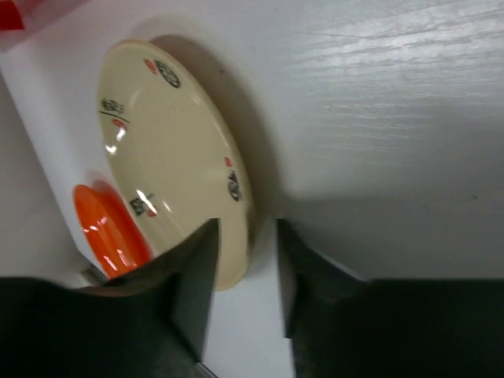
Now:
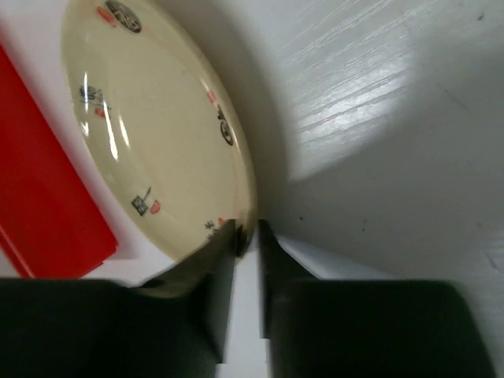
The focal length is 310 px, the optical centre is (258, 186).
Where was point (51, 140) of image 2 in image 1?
out of view
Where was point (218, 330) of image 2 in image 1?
on the gripper
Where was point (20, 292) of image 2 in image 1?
on the gripper
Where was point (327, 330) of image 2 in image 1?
on the gripper
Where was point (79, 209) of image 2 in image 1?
out of view
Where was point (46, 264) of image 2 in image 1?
out of view
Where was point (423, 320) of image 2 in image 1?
on the gripper
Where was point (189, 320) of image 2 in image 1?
on the gripper
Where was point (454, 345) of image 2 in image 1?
on the gripper
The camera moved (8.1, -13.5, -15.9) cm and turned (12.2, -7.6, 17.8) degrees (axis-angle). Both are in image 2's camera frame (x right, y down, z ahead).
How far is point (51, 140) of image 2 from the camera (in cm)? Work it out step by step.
Same point in image 1: out of view, so can't triangulate
Depth by eye ≈ 30.4 cm
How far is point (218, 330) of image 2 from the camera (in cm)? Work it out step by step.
Same point in image 1: it moves with the camera, so can't triangulate
Depth by eye ≈ 8.8 cm
